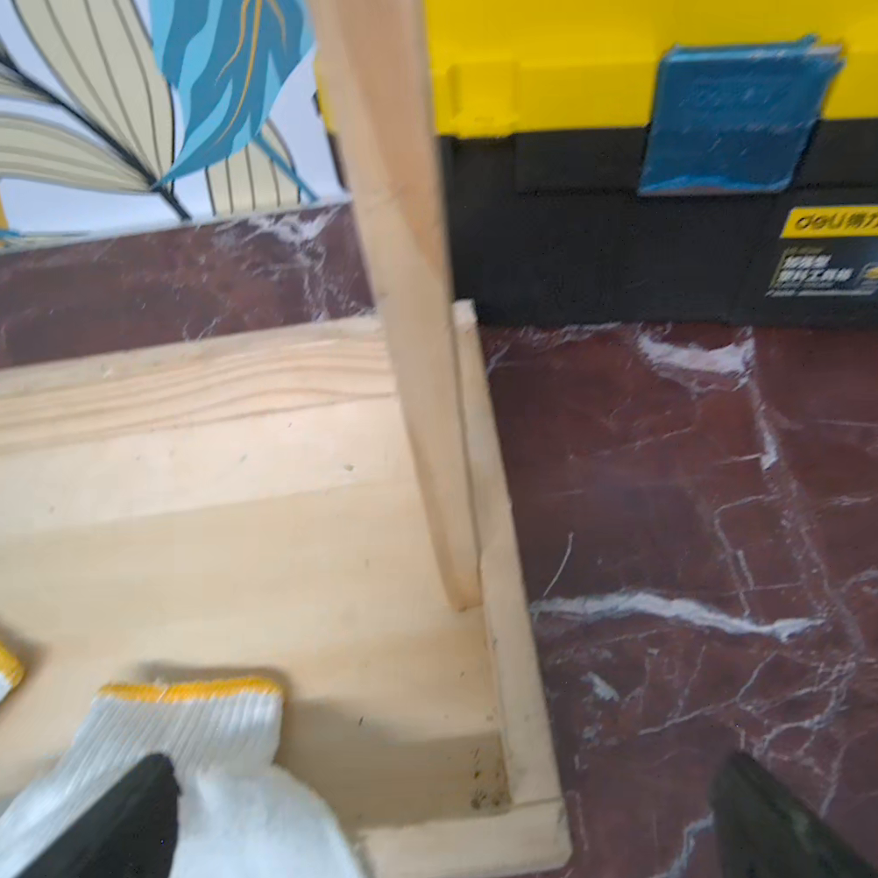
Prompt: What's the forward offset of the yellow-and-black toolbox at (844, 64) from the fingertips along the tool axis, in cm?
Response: 20.3 cm ahead.

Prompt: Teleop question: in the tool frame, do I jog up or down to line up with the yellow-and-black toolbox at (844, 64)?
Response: Go up.

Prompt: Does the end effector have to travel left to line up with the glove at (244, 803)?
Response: Yes.

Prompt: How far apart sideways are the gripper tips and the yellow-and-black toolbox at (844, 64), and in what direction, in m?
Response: From here, 0.153 m to the right.

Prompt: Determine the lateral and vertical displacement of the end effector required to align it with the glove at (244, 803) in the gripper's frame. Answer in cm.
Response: It's 6.8 cm to the left and 10.3 cm down in the gripper's frame.

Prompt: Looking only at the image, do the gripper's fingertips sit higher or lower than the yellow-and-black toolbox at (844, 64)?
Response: The gripper's fingertips are lower in the image.

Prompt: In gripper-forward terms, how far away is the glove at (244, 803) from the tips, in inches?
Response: The glove at (244, 803) is 2.6 in ahead.

